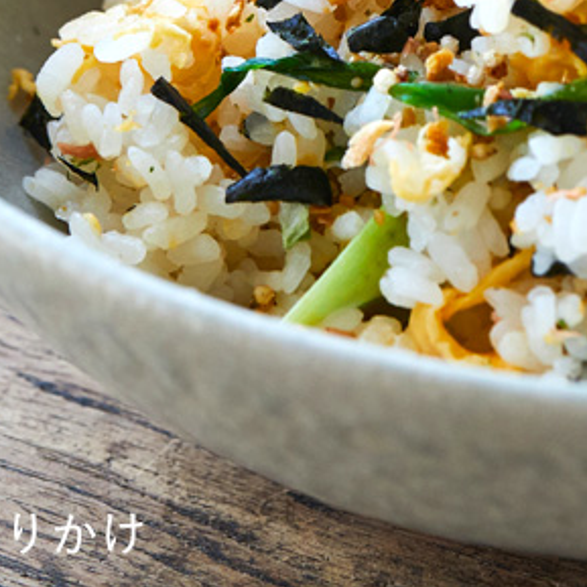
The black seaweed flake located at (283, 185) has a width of 0.005m.
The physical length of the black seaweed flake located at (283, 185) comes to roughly 0.015m.
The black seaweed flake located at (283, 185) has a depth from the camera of 0.332m.
